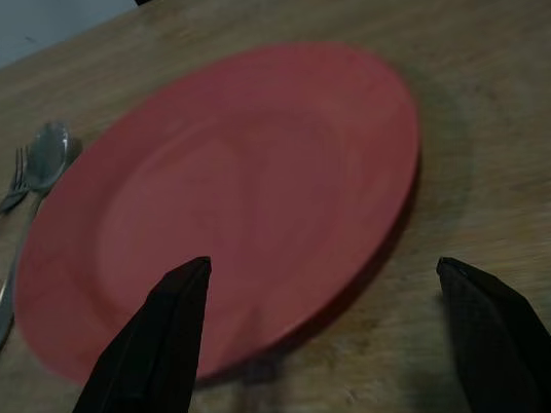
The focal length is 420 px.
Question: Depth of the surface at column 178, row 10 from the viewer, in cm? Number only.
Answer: 42.6

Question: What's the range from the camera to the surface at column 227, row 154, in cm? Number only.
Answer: 21.9

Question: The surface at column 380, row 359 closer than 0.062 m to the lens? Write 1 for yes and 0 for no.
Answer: 0

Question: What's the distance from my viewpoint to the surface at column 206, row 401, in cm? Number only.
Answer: 13.5

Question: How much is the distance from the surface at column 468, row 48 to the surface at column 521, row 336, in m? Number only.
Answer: 0.164

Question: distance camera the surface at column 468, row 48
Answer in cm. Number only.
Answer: 19.6

